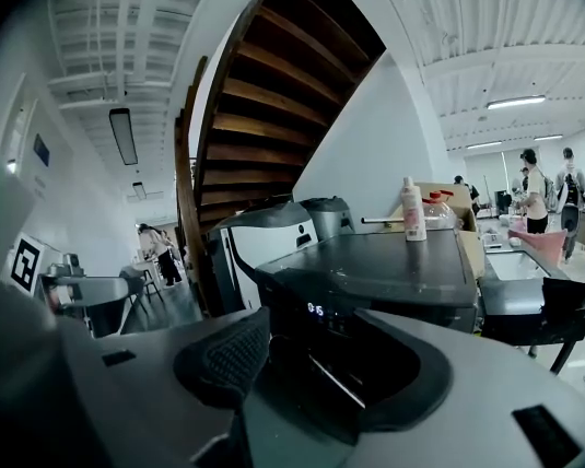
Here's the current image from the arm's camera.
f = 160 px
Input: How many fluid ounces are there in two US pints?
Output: 32 fluid ounces
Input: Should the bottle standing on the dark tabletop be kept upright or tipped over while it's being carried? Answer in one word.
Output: Upright
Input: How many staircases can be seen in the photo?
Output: There is one staircase.
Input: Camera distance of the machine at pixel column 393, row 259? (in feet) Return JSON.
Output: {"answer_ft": 1.2}
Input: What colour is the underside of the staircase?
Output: The underside of the staircase is brown.
